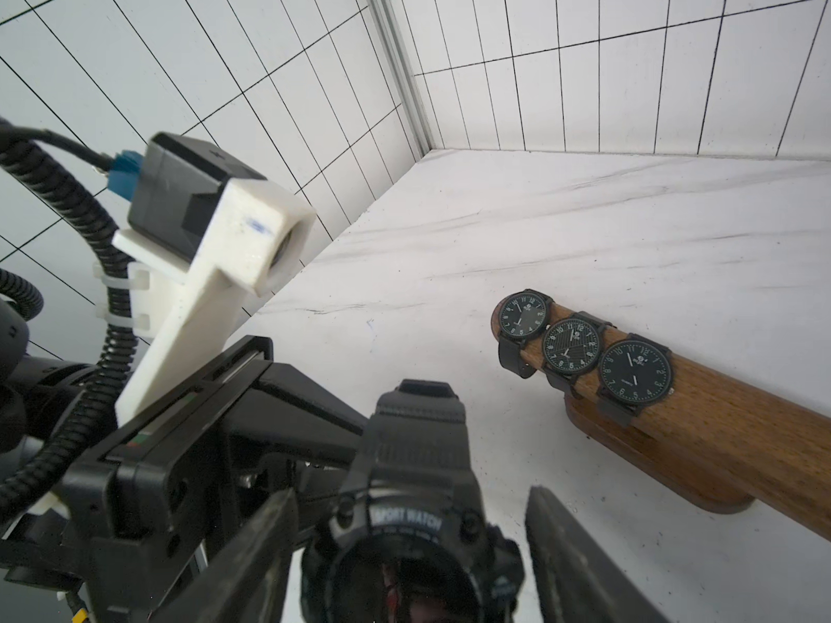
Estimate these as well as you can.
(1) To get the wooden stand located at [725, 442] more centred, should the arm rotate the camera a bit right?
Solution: yes
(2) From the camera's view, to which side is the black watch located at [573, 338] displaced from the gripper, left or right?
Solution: right
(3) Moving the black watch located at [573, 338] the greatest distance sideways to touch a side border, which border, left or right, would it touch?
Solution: left
